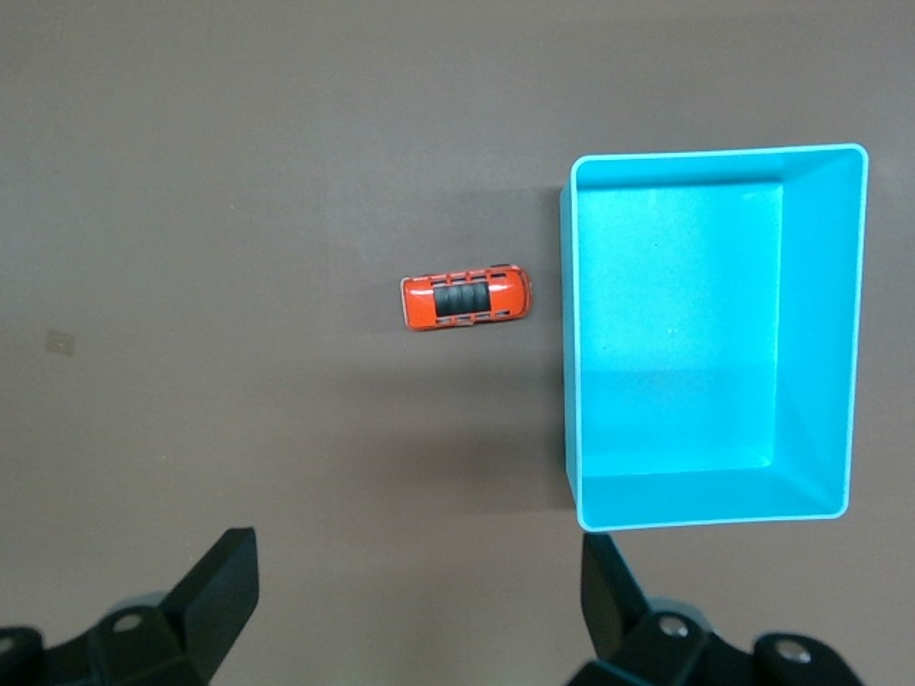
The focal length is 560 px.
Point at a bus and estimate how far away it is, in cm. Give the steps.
Location: (465, 299)
Edges: (404, 305), (531, 289)
Span in the image = √((531 - 404)² + (305 - 289)²) = 128 px
True span ≈ 12.0 cm
Distance from the camera = focal length × true span / span in the image = 560 × 12.0 / 128 = 52.5 cm
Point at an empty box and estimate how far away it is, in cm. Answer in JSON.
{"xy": [716, 155], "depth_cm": 43.4}
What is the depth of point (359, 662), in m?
0.610
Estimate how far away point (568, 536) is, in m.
0.590
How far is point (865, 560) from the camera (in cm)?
59.7
